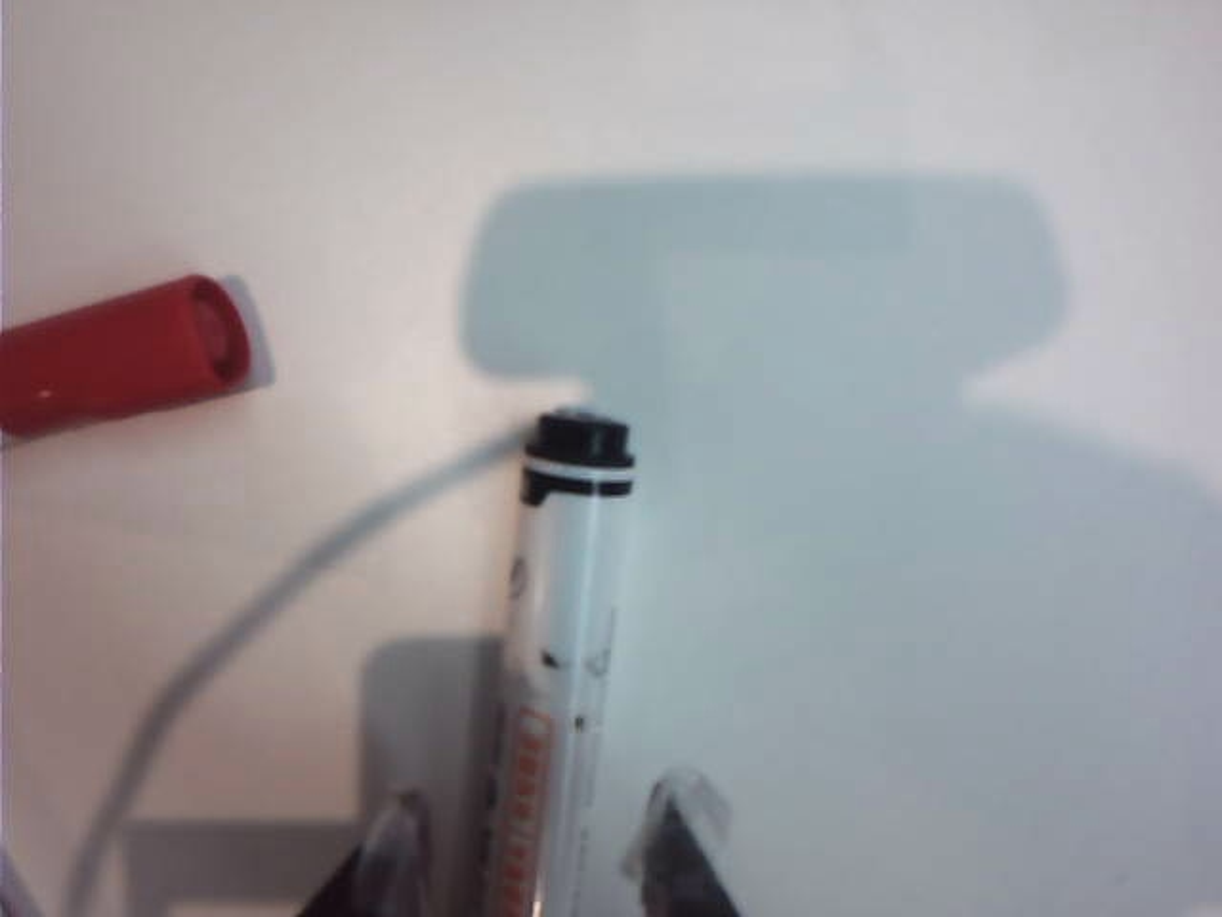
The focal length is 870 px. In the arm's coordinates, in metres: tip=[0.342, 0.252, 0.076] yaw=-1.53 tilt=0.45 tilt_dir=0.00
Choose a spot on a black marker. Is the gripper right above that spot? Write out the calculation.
Black marker: at (558, 669)
Where the gripper would land: (554, 719)
Offset right in the image ≈ 0.000 m
Offset up in the image ≈ 0.007 m
Image right, in the arm's axes = (cos(yaw), sin(yaw)) = (cos(-1.53), sin(-1.53)) = (0.041, -0.999)
Image up, in the arm's axes = (-sin(yaw), cos(yaw)) = (0.999, 0.041)
Move = offset right × image right + offset up × image up = 0.000 × (0.041, -0.999) + 0.007 × (0.999, 0.041) = (0.007, 0.000) m
Target = tip + move = (0.342, 0.252) + (0.007, 0.000) = (0.349, 0.252) m
Length of the move = √(0.007² + 0.000²) = 0.007 m
Lined up (within 0.02 m)? 0.007 < 0.02, so yes
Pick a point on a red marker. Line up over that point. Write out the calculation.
Red marker: at (121, 356)
Where the gripper would land: (554, 719)
Offset right in the image ≈ -0.056 m
Offset up in the image ≈ 0.047 m
Image right, in the arm's axes = (cos(yaw), sin(yaw)) = (cos(-1.53), sin(-1.53)) = (0.041, -0.999)
Image up, in the arm's axes = (-sin(yaw), cos(yaw)) = (0.999, 0.041)
Move = offset right × image right + offset up × image up = -0.056 × (0.041, -0.999) + 0.047 × (0.999, 0.041) = (0.045, 0.058) m
Target = tip + move = (0.342, 0.252) + (0.045, 0.058) = (0.387, 0.310) m
Length of the move = √(0.045² + 0.058²) = 0.073 m
Lined up before moving (within 0.02 m)? 0.073 ≥ 0.02, so no
